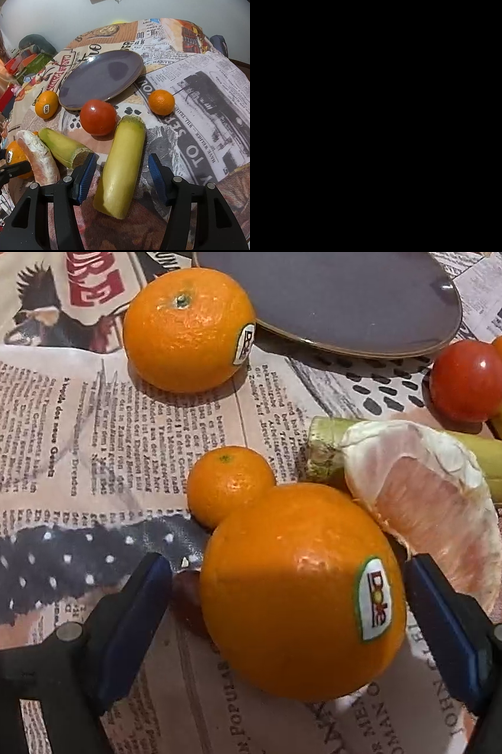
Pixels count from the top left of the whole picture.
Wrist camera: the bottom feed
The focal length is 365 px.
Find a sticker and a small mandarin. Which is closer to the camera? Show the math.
Sticker: at (375, 599), depth ≈ 8.3 cm
Small mandarin: at (229, 483), depth ≈ 12.0 cm
Depths: 8.3 < 12.0
Closer to the camera: sticker
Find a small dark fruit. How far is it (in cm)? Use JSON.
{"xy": [187, 602], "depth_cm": 11.9}
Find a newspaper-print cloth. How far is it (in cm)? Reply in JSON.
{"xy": [52, 448], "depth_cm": 13.4}
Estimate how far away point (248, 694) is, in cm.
10.2
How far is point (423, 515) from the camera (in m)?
0.110
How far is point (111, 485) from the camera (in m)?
0.136
